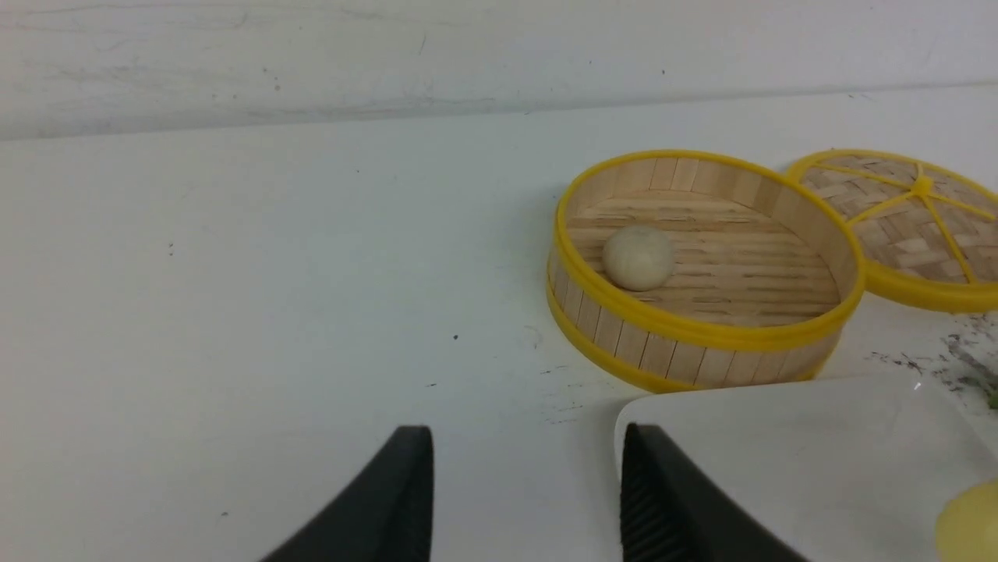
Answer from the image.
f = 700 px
Q: Estimate the offset from the camera to the off-white bun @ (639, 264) in cm, expressed along x right, y down, z forward.
A: (9.8, -1.8, 50.6)
Q: Please provide the camera-relative position of the lid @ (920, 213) as an (x, y, z) triple in cm, using the convention x right, y down, z forward.
A: (35.9, -6.6, 61.0)
